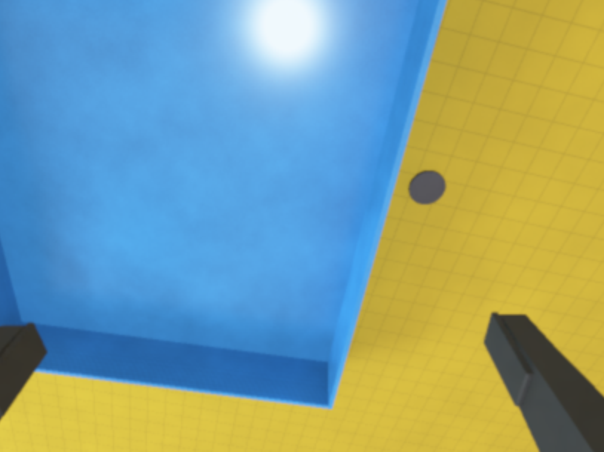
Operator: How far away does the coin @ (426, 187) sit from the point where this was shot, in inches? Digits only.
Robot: 9.4
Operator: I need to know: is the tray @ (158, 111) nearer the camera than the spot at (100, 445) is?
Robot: yes
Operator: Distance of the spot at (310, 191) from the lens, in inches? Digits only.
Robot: 9.5
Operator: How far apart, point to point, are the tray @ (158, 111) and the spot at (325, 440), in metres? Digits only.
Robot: 0.288
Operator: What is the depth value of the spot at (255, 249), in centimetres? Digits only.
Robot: 26.1
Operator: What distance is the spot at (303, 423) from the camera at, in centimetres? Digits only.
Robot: 34.2
